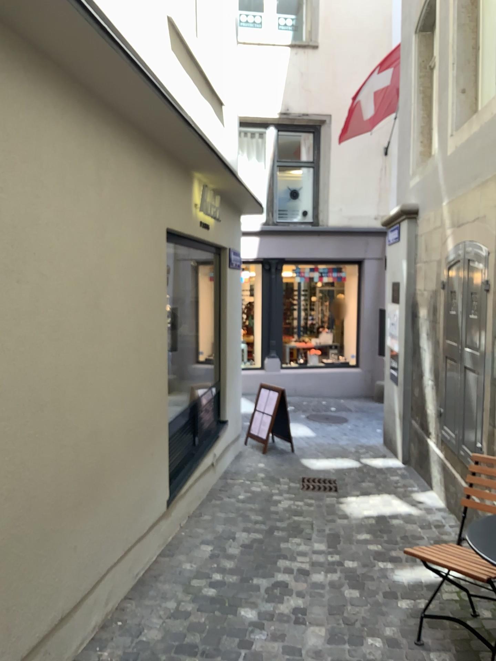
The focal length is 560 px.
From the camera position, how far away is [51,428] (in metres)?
2.25

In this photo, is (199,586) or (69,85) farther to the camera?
(199,586)

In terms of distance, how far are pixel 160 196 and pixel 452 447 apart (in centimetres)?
308

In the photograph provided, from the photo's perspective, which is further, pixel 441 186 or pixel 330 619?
pixel 441 186

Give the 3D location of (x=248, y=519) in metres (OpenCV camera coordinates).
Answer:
(-0.01, 1.52, 4.45)

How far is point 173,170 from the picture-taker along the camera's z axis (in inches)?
154

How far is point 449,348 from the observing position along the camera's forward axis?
4.72m

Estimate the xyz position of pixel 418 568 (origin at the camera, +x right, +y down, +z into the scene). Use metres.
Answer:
(1.06, 1.50, 3.49)

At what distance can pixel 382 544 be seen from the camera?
13.0ft

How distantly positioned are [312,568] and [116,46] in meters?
3.14

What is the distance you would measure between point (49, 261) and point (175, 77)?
2396mm

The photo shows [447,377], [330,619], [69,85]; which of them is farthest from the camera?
[447,377]

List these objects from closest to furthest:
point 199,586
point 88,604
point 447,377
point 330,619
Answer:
point 88,604
point 330,619
point 199,586
point 447,377

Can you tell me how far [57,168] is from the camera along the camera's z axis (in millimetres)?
2260

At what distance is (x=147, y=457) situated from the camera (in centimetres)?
350

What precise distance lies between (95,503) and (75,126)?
1747mm

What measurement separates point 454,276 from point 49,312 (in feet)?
11.4

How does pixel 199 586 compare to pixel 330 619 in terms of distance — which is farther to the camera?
pixel 199 586

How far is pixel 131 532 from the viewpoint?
3.25 m

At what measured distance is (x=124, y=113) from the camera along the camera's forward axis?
281 centimetres

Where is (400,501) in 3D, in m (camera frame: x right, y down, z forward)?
(1.34, 1.53, 4.95)

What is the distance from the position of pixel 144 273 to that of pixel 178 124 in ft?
2.87

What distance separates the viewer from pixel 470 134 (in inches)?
166
